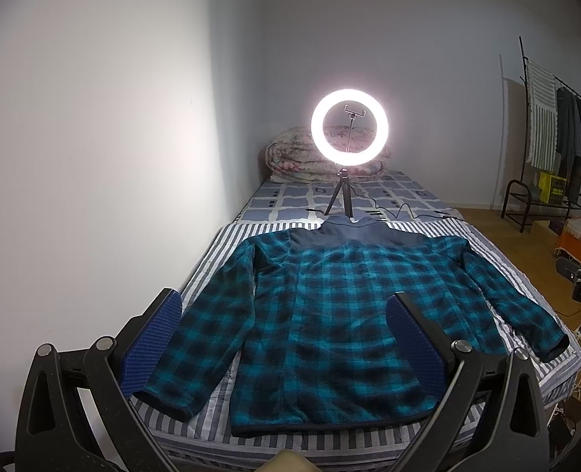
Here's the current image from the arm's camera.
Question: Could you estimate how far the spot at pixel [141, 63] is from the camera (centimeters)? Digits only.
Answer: 35

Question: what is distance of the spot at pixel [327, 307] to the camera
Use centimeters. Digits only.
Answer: 49

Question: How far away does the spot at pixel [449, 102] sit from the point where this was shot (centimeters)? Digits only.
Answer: 157

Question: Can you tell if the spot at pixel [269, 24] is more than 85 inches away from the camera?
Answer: Nope.

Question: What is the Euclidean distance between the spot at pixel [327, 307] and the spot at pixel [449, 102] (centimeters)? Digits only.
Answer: 214

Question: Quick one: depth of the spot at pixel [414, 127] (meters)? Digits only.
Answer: 1.68

